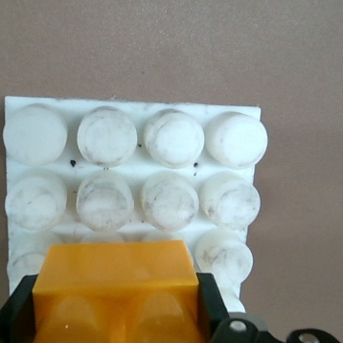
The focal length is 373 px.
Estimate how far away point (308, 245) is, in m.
0.221
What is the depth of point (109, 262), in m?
0.149
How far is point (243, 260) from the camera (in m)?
0.190
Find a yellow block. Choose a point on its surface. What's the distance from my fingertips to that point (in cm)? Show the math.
Where the fingertips would meet: pixel (119, 290), depth ≈ 16.4 cm
Yellow block: pixel (118, 289), depth ≈ 13.3 cm
Ahead = object depth - fingertip depth = 13.3 - 16.4 = -3.1 cm
Right of the fingertips ≈ 0.1 cm
Down from the fingertips ≈ -1.2 cm
Distance = √(ahead² + right² + down²) = √((-3.1)² + 0.1² + (-1.2)²) = 3.3 cm
